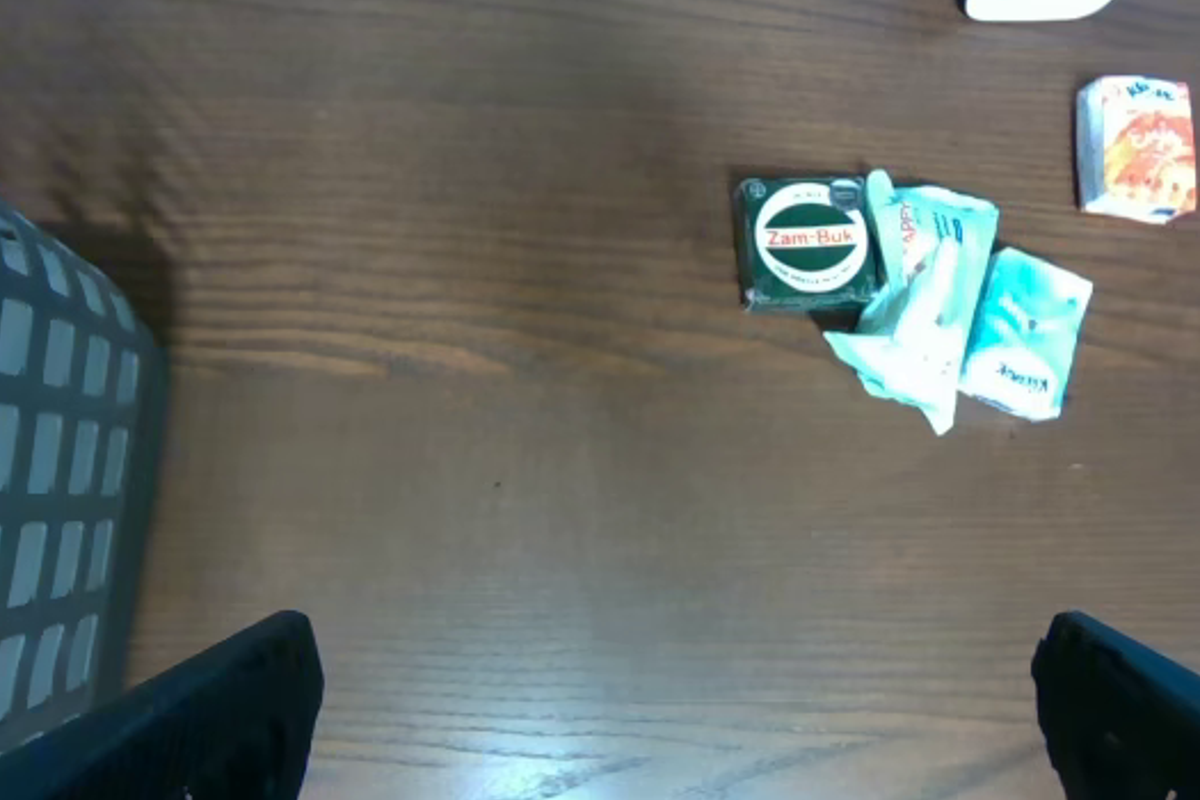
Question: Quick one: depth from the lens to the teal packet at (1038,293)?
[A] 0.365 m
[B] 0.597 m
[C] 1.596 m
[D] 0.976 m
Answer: A

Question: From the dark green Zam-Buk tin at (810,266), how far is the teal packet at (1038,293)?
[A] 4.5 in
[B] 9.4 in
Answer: A

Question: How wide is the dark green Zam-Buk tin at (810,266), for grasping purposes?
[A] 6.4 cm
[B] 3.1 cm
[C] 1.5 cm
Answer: A

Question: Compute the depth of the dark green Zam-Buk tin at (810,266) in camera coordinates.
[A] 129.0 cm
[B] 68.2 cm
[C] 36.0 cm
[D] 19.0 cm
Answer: C

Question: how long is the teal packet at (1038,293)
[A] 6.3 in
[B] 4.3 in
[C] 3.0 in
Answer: C

